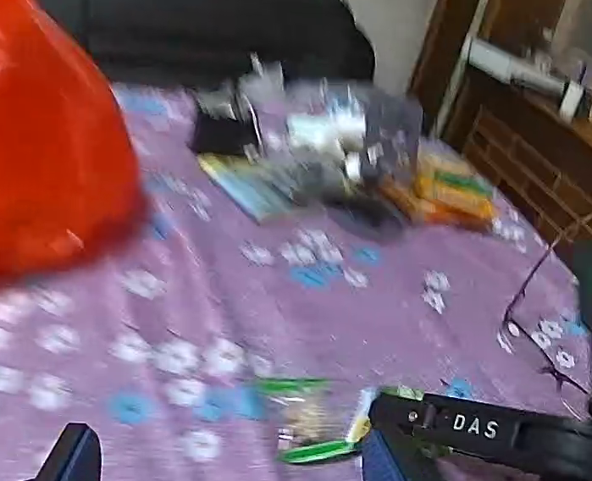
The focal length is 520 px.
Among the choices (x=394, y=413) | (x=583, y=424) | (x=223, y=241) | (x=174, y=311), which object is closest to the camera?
(x=583, y=424)

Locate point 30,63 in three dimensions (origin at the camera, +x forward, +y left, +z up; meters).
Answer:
(0.259, 0.147, 0.105)

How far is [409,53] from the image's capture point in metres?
1.94

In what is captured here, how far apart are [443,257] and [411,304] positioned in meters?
0.10

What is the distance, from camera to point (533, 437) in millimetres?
170

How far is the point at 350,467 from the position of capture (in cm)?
26.5

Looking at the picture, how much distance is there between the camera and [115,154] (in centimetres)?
33.3

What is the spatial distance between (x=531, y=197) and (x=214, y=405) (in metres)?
1.13

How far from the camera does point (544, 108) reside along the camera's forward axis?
1157mm

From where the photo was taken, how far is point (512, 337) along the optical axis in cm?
41.1

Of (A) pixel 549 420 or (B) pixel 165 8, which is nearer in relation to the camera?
(A) pixel 549 420

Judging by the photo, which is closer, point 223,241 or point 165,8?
point 223,241

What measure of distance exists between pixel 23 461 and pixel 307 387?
0.551ft

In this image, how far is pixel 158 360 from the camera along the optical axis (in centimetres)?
28.6

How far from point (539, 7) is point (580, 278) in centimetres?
152.1

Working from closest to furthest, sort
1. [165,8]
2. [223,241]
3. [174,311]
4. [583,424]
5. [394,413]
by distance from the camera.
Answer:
[583,424] < [394,413] < [174,311] < [223,241] < [165,8]

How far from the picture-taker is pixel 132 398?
0.26 m

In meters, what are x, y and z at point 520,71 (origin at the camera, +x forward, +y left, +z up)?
(1.218, -0.588, 0.445)

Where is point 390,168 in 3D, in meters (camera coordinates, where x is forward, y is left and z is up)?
(0.481, -0.089, 0.068)

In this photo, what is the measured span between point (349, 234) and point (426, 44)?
1.41 metres

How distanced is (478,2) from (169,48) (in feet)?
3.35

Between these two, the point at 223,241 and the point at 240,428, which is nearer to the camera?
the point at 240,428

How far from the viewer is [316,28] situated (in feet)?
5.00
